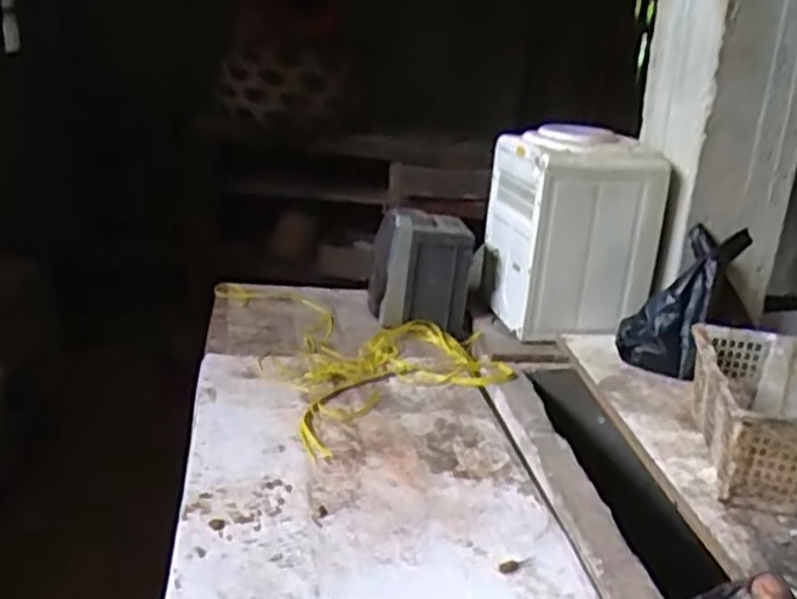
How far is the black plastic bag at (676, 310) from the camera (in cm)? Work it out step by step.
Edges: (748, 230), (643, 369)
Real span ~ 35.8 cm
Span in pixels = sqrt((748 - 643)**2 + (369 - 230)**2) = 174 px
Focal length ~ 790 px
Depth = focal length * real span / span in pixels = 790 * 35.8 / 174 = 162.5 cm
